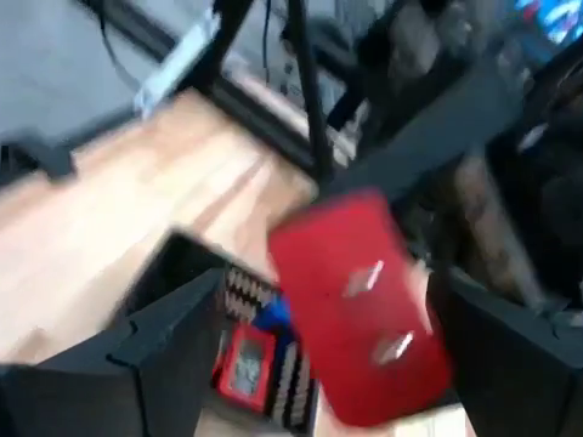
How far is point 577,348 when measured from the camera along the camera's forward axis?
0.064 m

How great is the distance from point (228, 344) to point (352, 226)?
0.839ft

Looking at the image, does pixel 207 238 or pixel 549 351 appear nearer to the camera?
pixel 549 351

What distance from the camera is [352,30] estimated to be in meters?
0.907

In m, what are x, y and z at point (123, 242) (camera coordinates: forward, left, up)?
(0.343, 0.147, -0.021)

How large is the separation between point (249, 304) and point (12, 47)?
1.889m

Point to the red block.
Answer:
(357, 310)

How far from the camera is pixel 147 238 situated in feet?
1.180

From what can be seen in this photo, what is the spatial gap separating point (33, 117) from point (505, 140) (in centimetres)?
170.0

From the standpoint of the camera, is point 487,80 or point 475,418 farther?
point 487,80

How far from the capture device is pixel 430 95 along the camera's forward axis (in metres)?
0.122

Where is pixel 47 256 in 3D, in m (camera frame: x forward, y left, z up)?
(0.299, 0.187, -0.029)

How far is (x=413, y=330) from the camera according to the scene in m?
0.083

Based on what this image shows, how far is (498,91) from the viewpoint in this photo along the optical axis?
11.0 cm

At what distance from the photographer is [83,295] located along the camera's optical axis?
0.295 meters

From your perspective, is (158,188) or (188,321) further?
(158,188)

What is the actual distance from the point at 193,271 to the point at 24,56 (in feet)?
6.022

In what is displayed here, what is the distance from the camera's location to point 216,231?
41.2 centimetres
